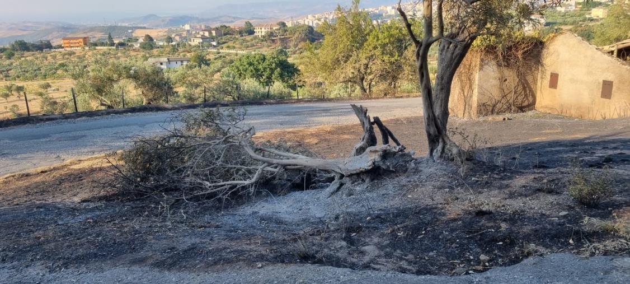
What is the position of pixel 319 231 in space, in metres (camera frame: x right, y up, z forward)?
(0.06, -1.15, 6.07)

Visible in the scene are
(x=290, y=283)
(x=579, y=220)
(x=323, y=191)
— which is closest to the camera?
(x=290, y=283)

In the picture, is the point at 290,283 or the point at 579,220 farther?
the point at 579,220

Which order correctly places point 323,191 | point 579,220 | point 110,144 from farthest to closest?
point 110,144 > point 323,191 > point 579,220

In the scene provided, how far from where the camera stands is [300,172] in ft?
28.9

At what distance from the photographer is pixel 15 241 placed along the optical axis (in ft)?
19.0

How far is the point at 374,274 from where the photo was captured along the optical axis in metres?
4.41

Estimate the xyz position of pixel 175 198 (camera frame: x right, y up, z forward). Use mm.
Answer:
(-2285, -925, 7734)

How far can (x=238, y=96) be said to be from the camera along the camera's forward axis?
2480cm

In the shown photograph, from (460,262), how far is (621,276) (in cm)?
138

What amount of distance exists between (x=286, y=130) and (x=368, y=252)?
1141cm

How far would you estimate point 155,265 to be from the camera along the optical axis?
16.1 feet

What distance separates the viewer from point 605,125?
13.5 meters

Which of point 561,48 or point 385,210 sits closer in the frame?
point 385,210

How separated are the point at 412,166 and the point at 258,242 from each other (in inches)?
129

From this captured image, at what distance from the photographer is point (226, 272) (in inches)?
181

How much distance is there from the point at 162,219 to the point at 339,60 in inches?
894

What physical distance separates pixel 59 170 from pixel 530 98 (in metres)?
15.2

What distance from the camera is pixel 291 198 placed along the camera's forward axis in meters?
8.03

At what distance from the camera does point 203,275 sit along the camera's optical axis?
14.9ft

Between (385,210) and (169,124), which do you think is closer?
(385,210)

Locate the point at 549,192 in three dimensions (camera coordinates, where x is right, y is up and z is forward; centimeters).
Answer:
(316, -68, 637)

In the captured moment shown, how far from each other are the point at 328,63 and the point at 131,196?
21462 millimetres
